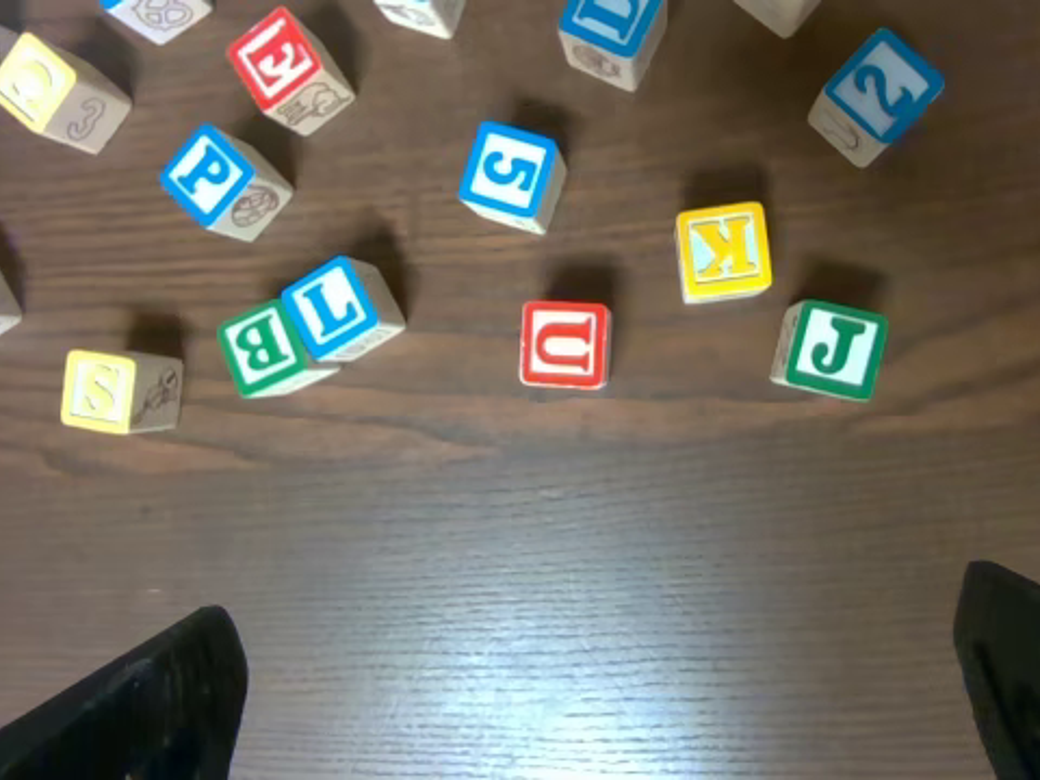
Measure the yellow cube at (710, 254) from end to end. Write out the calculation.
True size ~ 3.1 cm
Endpoints: (678, 258), (769, 247)
Size in the image = sqrt((769 - 678)**2 + (258 - 247)**2) = 92 px
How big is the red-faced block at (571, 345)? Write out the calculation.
True size ~ 3.1 cm
Endpoints: (523, 342), (610, 348)
Size in the image = sqrt((610 - 523)**2 + (348 - 342)**2) = 87 px
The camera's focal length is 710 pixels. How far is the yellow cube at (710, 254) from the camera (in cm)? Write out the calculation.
Distance = focal length * true size / size in the image = 710 * 3.1 / 92 = 23.9 cm
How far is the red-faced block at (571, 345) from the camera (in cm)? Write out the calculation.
Distance = focal length * true size / size in the image = 710 * 3.1 / 87 = 25.3 cm
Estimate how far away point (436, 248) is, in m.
0.288
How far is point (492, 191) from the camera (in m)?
0.254
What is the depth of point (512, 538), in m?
0.288
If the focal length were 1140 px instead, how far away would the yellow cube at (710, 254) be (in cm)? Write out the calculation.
Distance = focal length * true size / size in the image = 1140 * 3.1 / 92 = 38.4 cm
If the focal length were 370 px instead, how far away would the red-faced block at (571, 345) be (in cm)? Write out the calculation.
Distance = focal length * true size / size in the image = 370 * 3.1 / 87 = 13.2 cm
